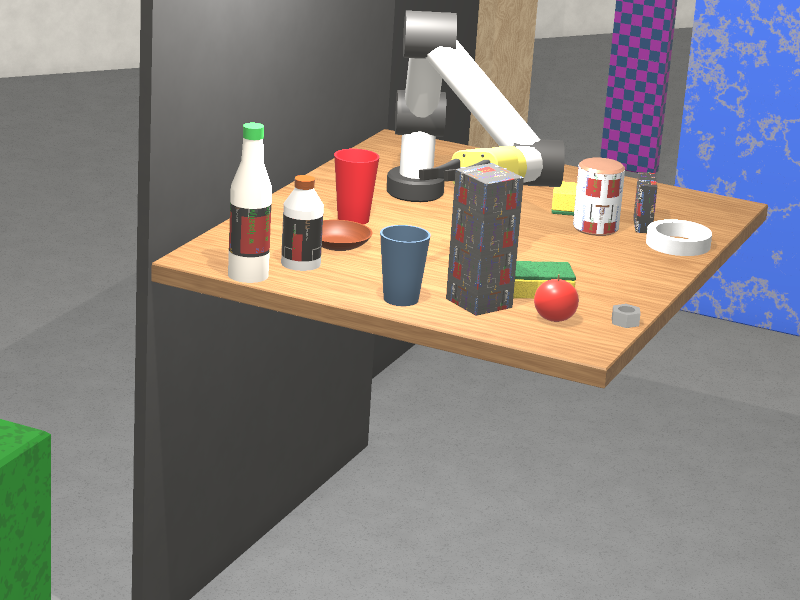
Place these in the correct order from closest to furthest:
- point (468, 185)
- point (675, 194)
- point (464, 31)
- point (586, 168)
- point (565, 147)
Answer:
point (468, 185)
point (586, 168)
point (675, 194)
point (464, 31)
point (565, 147)

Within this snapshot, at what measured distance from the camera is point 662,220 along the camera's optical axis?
3373 mm

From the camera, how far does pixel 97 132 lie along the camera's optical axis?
579.9cm

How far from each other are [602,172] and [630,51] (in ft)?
7.874

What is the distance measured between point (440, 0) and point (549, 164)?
3.613ft

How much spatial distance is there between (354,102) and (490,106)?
474mm

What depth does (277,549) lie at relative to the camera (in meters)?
3.664

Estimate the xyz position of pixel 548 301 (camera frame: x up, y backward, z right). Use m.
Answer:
(-0.002, -2.978, 0.211)

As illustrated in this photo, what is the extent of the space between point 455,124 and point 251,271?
4.889 feet

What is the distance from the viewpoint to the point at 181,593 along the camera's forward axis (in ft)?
11.331

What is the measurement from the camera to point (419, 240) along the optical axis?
3042mm

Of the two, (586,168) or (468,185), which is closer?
(468,185)

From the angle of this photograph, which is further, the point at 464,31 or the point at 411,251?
the point at 464,31

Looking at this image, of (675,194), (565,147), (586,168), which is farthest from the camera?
(565,147)

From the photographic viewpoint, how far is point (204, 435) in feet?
11.185

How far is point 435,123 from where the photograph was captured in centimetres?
341.6

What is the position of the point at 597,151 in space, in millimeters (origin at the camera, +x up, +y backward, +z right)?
(418, -5917, 556)

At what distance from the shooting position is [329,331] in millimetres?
3785

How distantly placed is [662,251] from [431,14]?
1.701ft

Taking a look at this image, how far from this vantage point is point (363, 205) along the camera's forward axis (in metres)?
3.322

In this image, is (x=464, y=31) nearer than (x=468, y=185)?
No

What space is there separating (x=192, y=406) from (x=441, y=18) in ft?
2.393

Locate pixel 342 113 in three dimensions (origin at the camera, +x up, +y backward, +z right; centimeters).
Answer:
(32.3, -363.8, -10.0)
